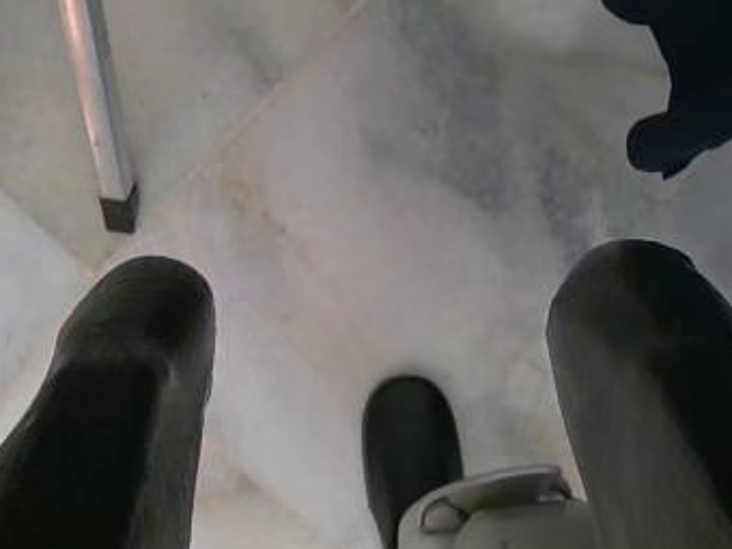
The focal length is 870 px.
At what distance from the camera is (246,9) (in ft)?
2.101

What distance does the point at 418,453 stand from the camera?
23.61 inches

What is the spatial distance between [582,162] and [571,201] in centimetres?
3.0

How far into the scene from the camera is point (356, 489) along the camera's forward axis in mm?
625

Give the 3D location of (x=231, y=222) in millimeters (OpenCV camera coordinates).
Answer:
(-99, -38, 633)

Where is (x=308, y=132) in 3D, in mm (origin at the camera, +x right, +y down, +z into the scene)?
(-42, -105, 638)

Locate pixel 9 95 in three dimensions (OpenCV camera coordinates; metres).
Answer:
(-0.265, -0.133, 0.630)

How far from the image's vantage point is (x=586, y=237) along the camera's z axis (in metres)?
0.640

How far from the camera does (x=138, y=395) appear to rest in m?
0.072

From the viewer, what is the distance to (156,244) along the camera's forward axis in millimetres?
630

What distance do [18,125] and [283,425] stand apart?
296mm

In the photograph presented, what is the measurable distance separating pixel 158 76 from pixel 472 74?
0.763 ft

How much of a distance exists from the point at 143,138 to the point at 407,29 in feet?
0.696

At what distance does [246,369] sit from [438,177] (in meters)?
0.198

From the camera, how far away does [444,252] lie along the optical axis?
0.637 metres

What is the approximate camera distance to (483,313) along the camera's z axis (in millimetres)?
636

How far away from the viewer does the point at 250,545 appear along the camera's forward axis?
2.038 ft

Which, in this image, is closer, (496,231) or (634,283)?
(634,283)

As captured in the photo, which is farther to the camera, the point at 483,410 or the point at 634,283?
the point at 483,410

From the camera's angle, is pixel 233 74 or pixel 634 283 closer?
pixel 634 283

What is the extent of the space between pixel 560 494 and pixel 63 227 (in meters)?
0.420
